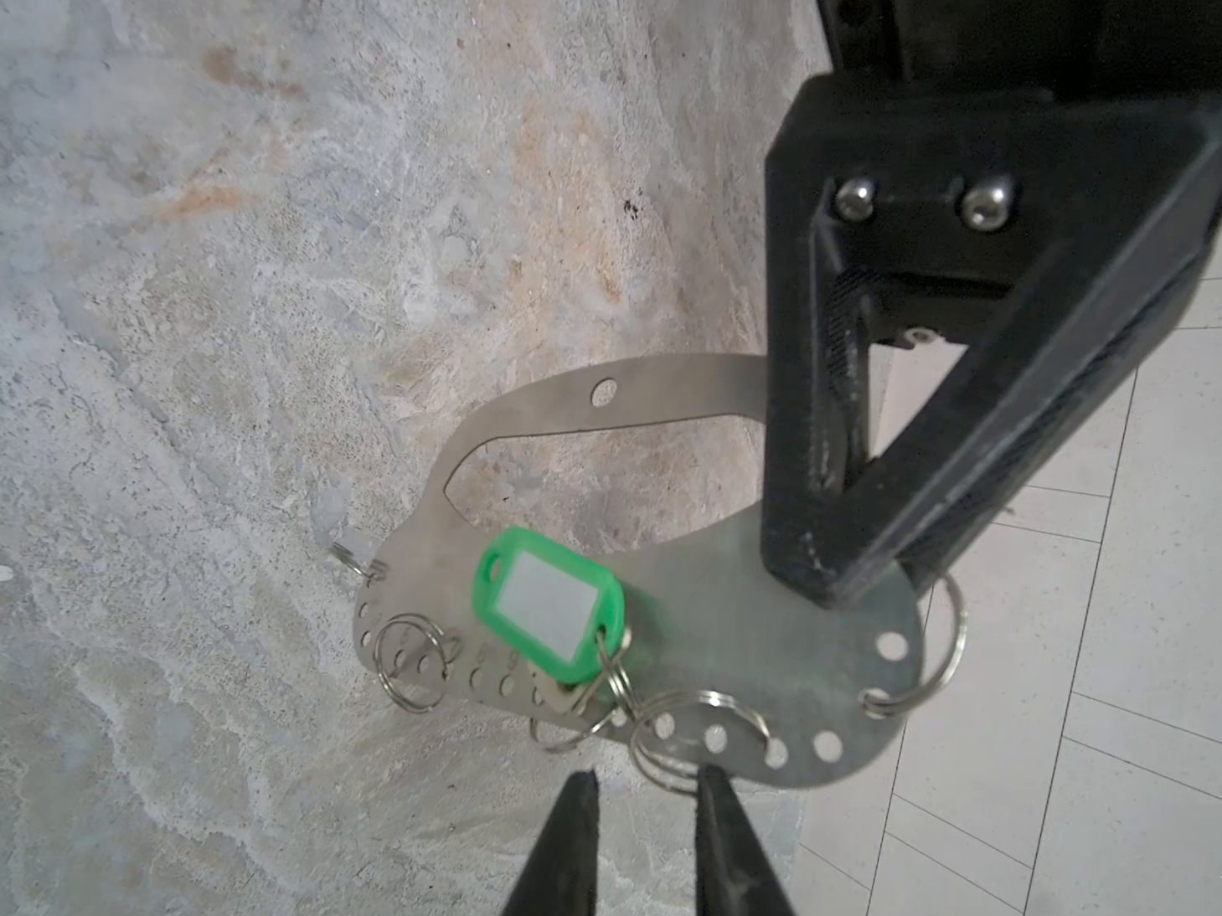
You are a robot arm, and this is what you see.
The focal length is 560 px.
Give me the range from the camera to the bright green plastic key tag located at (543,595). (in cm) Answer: 11.0 cm.
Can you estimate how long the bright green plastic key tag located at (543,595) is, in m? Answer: 0.034 m.
